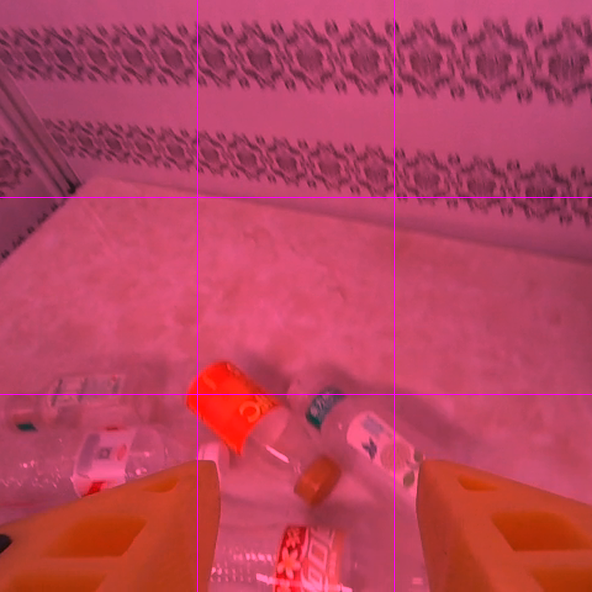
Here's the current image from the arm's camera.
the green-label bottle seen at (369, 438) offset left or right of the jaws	0.043 m to the right.
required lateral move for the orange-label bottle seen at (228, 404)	Left.
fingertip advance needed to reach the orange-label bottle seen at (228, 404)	0.271 m.
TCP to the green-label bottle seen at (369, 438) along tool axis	0.225 m.
